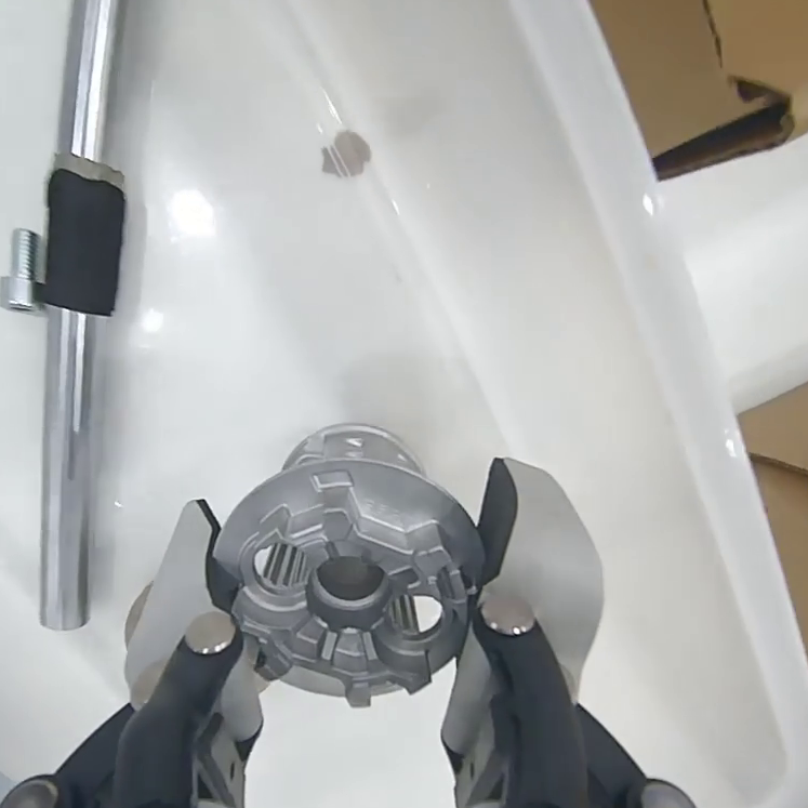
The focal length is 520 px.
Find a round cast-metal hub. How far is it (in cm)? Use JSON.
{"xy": [348, 601], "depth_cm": 11.1}
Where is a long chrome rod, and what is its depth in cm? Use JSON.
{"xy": [70, 395], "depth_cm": 15.5}
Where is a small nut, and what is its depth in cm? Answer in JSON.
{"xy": [344, 151], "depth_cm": 14.6}
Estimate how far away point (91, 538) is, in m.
0.173
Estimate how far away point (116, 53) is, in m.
0.127
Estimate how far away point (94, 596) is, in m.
0.180
